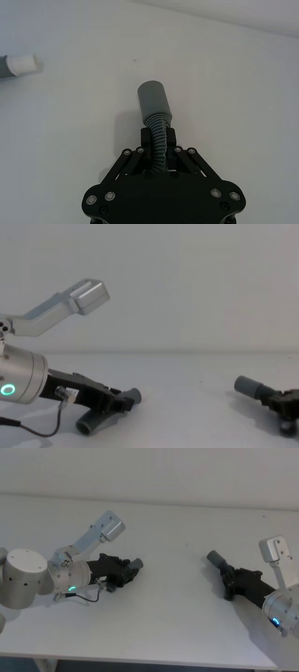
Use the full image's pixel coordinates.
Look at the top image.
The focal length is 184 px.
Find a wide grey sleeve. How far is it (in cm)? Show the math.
Pixel: (152, 99)
Endpoints: (139, 104), (166, 99)
Size in the image = √((166 − 139)² + (104 − 99)²) = 27 px
Real size ≈ 2.7 cm
Depth = focal length × real size ÷ size in the image = 184 × 2.7 ÷ 27 = 18.4 cm
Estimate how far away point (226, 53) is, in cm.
23.8
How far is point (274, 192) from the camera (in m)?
0.14
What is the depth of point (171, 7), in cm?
30.7
